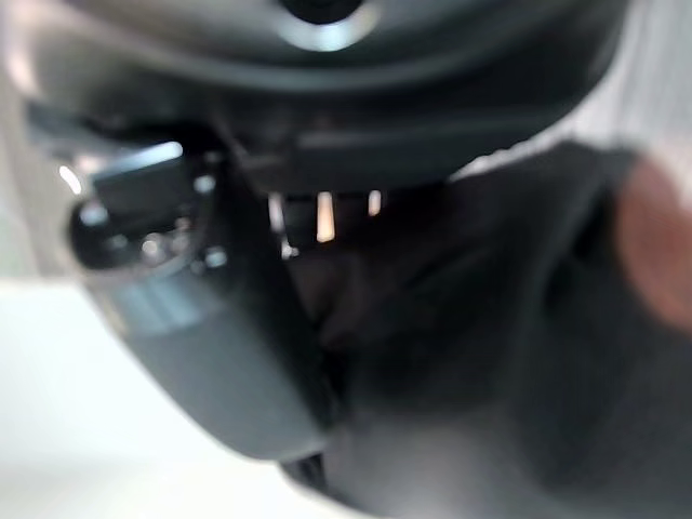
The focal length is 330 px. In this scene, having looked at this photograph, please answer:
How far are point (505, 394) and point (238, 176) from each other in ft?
0.257

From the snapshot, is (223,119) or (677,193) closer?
(223,119)

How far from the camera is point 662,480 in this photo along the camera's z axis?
6.8 centimetres

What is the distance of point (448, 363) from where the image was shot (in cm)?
8.7

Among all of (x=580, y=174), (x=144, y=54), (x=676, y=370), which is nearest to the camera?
(x=144, y=54)

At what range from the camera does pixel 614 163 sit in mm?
89

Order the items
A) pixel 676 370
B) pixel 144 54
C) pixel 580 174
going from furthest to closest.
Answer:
pixel 580 174 > pixel 676 370 > pixel 144 54

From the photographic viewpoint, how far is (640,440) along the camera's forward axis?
0.071 m

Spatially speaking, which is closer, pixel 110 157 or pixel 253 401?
pixel 110 157

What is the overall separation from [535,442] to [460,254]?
51 mm

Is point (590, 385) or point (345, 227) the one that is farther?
point (345, 227)

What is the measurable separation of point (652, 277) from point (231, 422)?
4.29 inches

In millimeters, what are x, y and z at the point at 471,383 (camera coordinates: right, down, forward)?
(32, 29, 83)

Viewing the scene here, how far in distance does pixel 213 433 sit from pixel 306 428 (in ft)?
0.078

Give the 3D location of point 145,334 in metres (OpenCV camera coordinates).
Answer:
(-0.038, 0.012, 0.063)

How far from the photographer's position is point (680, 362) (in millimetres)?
71

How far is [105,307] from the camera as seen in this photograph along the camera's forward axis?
0.060 m

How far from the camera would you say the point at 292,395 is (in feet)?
0.267

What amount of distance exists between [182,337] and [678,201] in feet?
0.420

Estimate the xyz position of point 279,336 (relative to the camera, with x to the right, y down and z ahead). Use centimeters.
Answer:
(-1.5, 1.5, 7.3)

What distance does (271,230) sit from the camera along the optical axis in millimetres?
71

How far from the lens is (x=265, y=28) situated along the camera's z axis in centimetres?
4.3

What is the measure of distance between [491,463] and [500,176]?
0.081 meters
